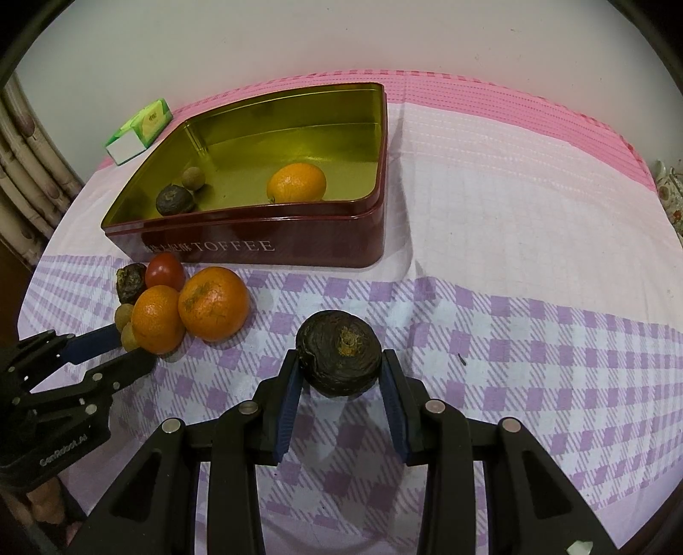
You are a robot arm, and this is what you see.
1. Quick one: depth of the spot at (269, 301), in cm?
15.4 centimetres
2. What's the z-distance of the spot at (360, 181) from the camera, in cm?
19.1 centimetres
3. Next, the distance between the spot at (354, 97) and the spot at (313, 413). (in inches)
10.3 inches
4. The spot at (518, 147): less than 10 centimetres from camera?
nope
